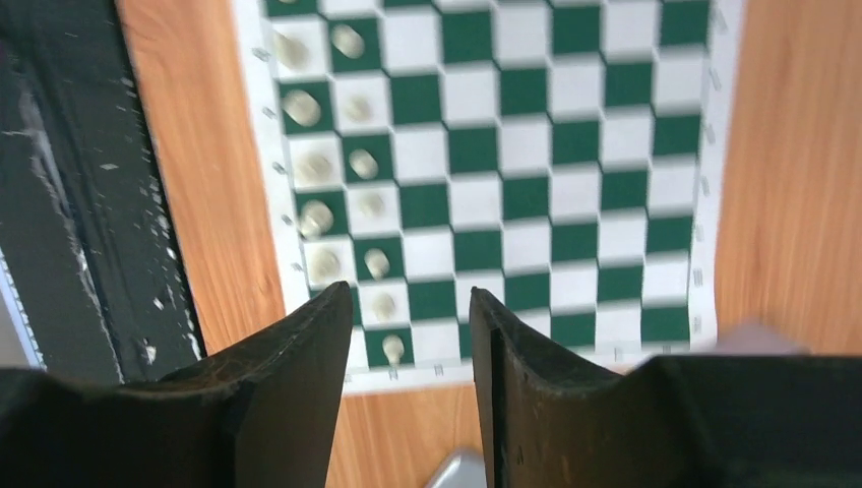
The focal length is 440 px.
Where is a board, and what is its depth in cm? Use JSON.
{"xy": [529, 153], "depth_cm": 31.0}
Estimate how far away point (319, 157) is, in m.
0.304
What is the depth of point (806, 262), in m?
0.346
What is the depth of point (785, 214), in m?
0.334
